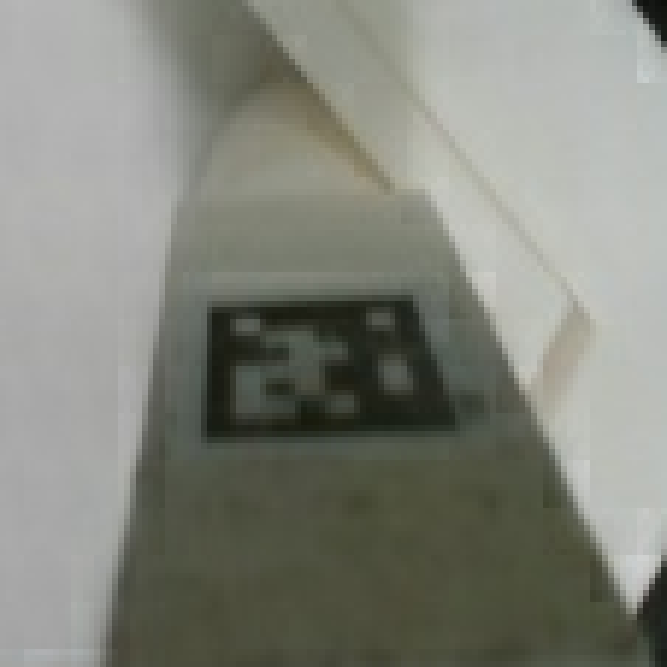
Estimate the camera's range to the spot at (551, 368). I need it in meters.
0.121
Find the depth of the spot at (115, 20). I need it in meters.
0.132
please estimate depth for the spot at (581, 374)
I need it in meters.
0.122
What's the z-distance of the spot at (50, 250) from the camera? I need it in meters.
0.138
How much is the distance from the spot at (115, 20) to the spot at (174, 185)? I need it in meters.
0.016
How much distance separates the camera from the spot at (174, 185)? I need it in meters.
0.137
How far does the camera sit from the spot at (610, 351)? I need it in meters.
0.121
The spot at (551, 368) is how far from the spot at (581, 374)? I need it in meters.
0.004
